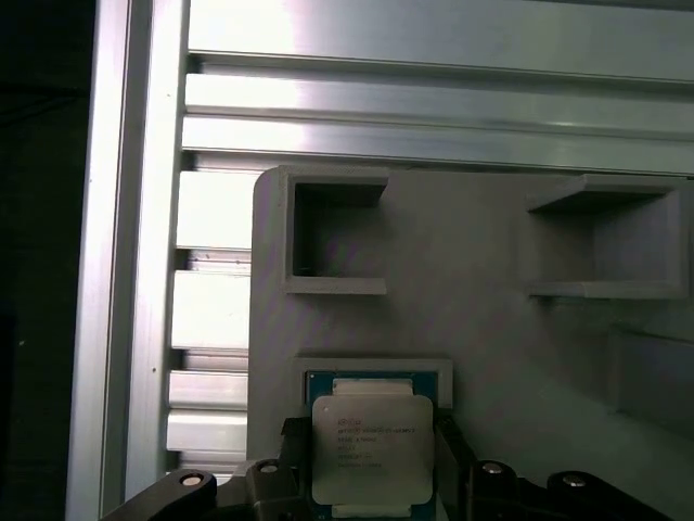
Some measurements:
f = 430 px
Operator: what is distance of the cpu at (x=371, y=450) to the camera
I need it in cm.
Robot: Approx. 14.7 cm.
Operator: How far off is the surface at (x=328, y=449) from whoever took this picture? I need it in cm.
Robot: Approx. 14.8 cm.
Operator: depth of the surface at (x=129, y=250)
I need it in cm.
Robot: Approx. 17.2 cm.
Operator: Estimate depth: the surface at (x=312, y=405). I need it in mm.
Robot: Approx. 151 mm.
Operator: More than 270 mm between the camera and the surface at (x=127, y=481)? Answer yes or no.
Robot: No.
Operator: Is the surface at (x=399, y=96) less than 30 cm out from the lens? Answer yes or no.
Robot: Yes.
